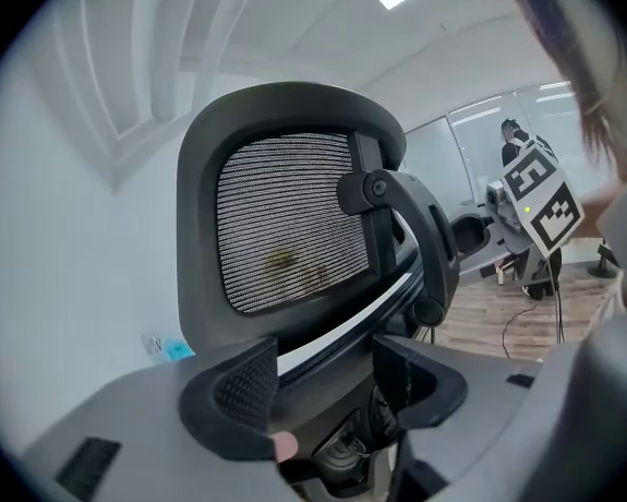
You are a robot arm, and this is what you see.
Between the spot at pixel (x=412, y=145) and the spot at pixel (x=194, y=324), the one lying at greater depth is the spot at pixel (x=412, y=145).
The additional distance from the camera to the spot at pixel (x=441, y=141), beyond the spot at pixel (x=274, y=205), is 1.51 metres.
The spot at pixel (x=249, y=249) sits 0.10 metres from the camera.
The actual distance between the spot at pixel (x=194, y=324) and the spot at pixel (x=441, y=141) is close to 2.80 metres.
Measured point to point, the spot at pixel (x=274, y=205) and the spot at pixel (x=266, y=324) are 0.07 metres apart.
The z-distance from the camera to the spot at pixel (x=266, y=324) is 0.09 metres.
